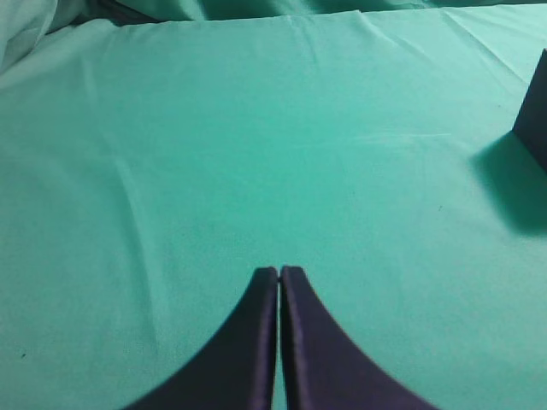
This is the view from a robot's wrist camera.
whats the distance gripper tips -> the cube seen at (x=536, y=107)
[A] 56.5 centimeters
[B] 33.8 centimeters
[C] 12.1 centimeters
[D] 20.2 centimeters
[B] 33.8 centimeters
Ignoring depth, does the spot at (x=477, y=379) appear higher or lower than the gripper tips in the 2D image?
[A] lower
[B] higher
[A] lower
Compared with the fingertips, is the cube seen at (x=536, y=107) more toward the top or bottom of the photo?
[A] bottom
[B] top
[B] top
